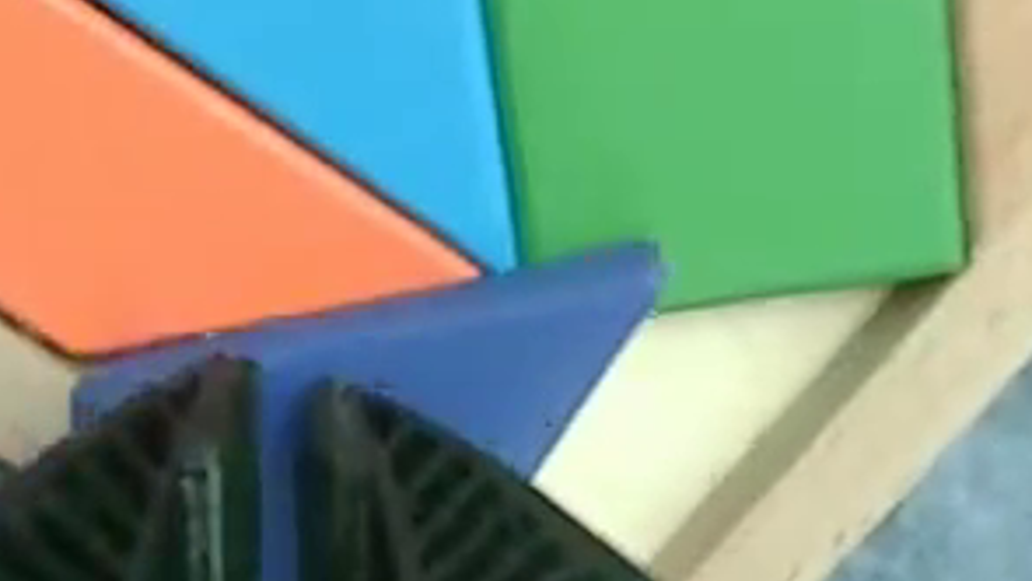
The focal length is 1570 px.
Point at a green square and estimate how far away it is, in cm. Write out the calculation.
Location: (722, 57)
Edge pixels: (502, 106), (954, 49)
Size in the image = sqrt((954 - 502)^2 + (106 - 49)^2) = 456 px
Actual size: about 3.5 cm
Depth = focal length * actual size / size in the image = 1570 * 3.5 / 456 = 12.1 cm
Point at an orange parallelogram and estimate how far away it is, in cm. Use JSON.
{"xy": [8, 148], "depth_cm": 12.7}
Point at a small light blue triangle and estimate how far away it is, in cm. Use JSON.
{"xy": [320, 19], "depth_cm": 12.2}
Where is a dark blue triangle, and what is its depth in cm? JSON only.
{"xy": [425, 358], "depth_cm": 12.6}
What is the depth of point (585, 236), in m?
0.126
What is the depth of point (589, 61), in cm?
12.2
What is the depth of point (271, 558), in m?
0.127
